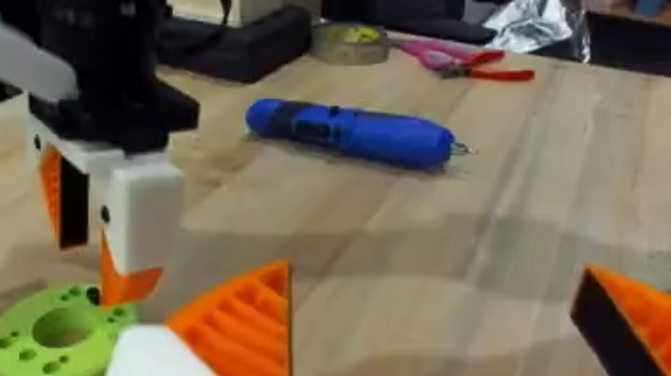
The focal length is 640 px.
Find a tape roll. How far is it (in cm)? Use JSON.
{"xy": [350, 43], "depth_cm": 85.4}
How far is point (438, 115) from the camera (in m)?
0.73
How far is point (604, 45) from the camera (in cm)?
184.4
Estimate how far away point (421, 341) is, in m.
0.41
